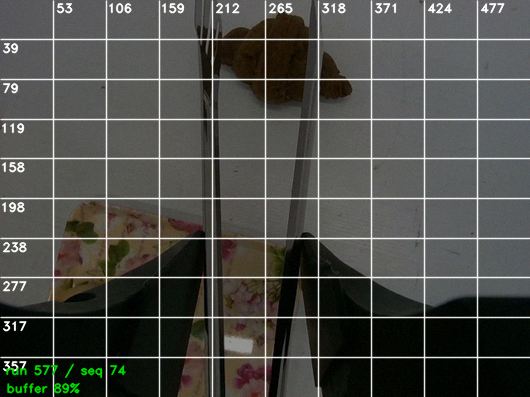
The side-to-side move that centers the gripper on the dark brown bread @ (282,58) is 18 millimetres right.
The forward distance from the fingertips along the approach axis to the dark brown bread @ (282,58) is 159 millimetres.
